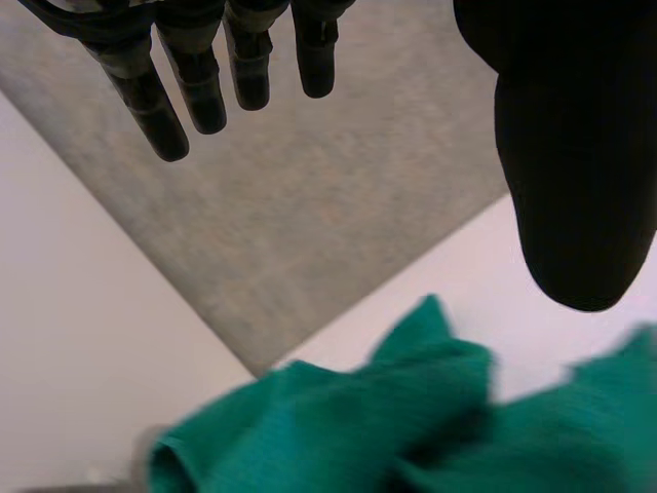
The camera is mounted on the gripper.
pixel (18,365) z distance from camera = 15.3 in
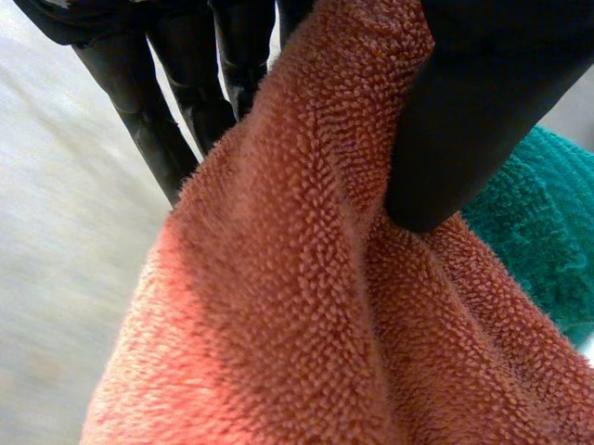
pixel (6,349) z distance from camera = 20.5 in
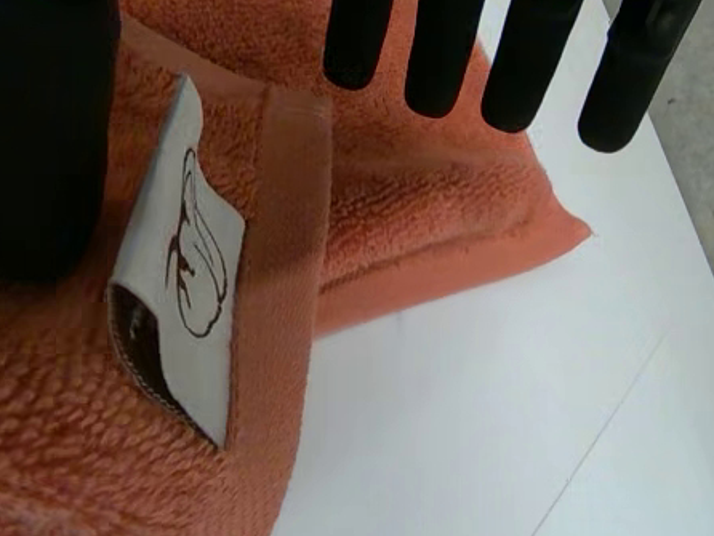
pixel (572,447) z distance from camera = 10.2 in
